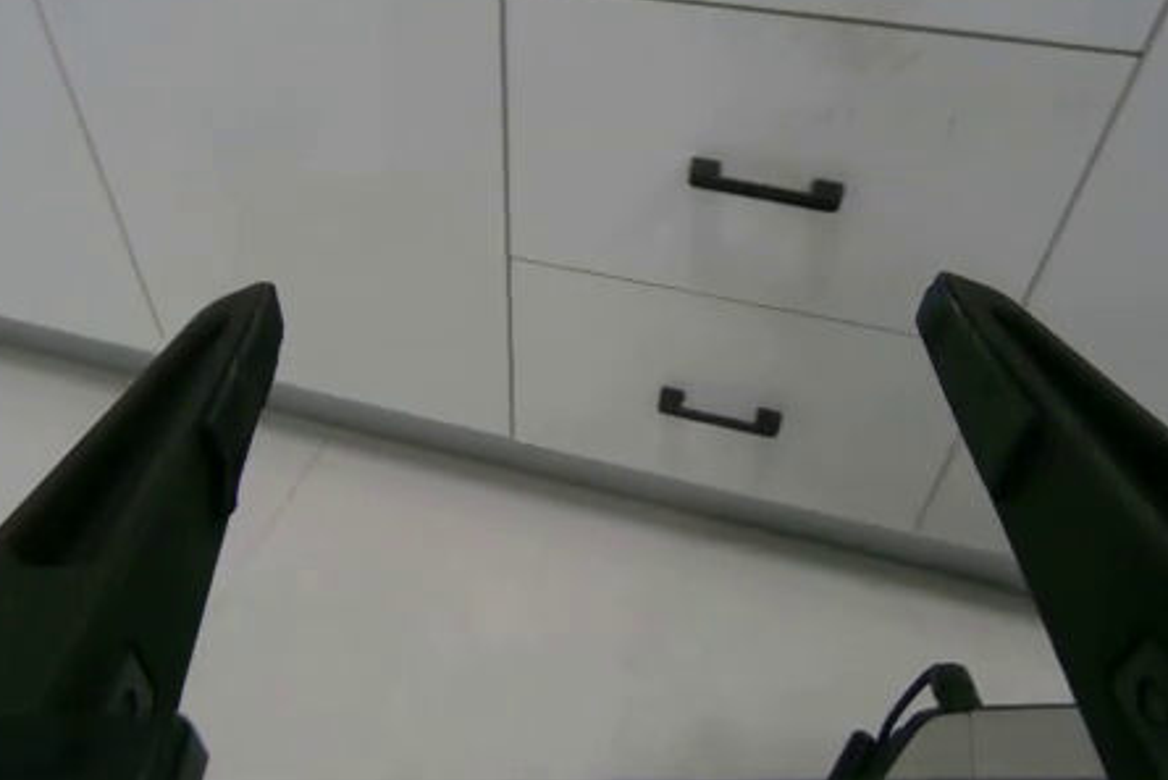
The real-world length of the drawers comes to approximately 362mm.
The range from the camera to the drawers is 561mm.
